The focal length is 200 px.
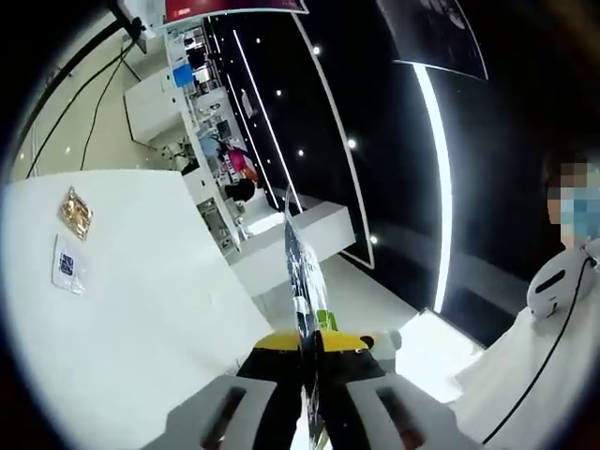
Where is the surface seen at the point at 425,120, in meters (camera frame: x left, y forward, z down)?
(-1.143, 1.447, -1.157)

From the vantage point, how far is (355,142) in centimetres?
246.6

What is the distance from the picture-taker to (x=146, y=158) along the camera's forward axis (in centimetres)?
184.3

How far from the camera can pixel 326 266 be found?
4180 mm

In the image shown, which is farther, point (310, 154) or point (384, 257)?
point (310, 154)

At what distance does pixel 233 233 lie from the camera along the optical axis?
262.0 centimetres

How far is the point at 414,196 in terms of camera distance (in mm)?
2096

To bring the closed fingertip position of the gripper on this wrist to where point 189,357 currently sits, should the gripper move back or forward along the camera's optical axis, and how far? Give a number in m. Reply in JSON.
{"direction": "forward", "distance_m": 0.141}

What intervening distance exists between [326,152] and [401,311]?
2944 millimetres

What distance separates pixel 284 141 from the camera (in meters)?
4.233

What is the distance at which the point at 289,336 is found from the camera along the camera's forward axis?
0.093 m

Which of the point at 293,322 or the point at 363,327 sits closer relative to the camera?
the point at 363,327

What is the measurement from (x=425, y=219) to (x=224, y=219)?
99.18 inches

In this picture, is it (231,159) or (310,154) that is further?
(231,159)

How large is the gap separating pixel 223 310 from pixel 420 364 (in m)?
2.606

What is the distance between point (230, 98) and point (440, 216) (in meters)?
6.277

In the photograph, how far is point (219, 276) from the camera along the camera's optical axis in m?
0.811

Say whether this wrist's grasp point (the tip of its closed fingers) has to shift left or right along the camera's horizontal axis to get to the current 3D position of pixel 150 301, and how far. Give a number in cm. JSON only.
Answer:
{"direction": "left", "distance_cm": 26.8}

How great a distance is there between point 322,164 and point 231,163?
237.2cm

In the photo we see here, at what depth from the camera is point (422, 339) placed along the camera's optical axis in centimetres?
221.2

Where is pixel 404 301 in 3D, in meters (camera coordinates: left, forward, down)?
(-1.560, 2.853, 1.033)

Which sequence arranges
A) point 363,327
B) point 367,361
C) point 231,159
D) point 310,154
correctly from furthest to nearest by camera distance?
point 231,159, point 310,154, point 363,327, point 367,361

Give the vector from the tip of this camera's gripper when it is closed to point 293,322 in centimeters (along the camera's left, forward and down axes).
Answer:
(24.8, 298.3, 135.3)

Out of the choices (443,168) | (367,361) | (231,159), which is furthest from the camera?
(231,159)

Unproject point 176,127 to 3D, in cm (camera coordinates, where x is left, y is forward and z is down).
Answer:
(182.8, 197.1, -152.3)

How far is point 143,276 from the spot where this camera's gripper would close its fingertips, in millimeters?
323

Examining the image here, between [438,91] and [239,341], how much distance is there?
213.5 centimetres
